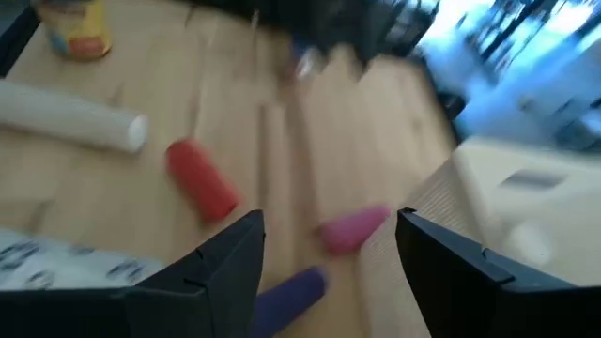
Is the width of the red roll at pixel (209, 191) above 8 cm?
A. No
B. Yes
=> A. No
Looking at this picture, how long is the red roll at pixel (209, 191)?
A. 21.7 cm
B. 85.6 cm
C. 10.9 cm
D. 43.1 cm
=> C. 10.9 cm
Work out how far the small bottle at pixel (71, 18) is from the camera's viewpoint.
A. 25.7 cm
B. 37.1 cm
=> B. 37.1 cm
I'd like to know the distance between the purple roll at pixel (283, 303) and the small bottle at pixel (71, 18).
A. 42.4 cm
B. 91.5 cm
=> A. 42.4 cm
